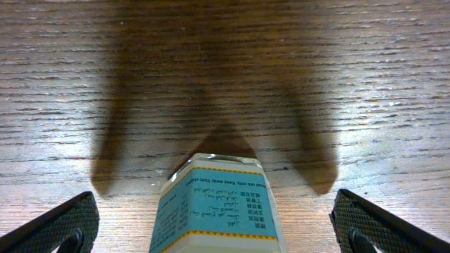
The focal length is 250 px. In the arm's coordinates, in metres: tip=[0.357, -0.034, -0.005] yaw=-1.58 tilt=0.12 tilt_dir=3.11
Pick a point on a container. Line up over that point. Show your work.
Container: pixel (218, 217)
Going straight down, the gripper lands at: (215, 192)
Gap right in the picture: about 0.001 m
Gap up in the picture: about 0.023 m (measured parallel to the ground, though from here the point appears below the landing spot)
Picture right, in the arm's axes = (cos(yaw), sin(yaw)) = (cos(-1.58), sin(-1.58)) = (-0.009, -1.000)
Picture up, in the arm's axes = (-sin(yaw), cos(yaw)) = (1.000, -0.009)
Move = gap right * picture right + gap up * picture up = 0.001 * (-0.009, -1.000) + 0.023 * (1.000, -0.009) = (0.023, -0.001) m
Target = tip + move = (0.357, -0.034) + (0.023, -0.001) = (0.380, -0.035) m
Length of the move = sqrt(0.023^2 + (-0.001)^2) = 0.023 m
Lined up before the move (within 0.02 m)? 0.023 >= 0.02, so no
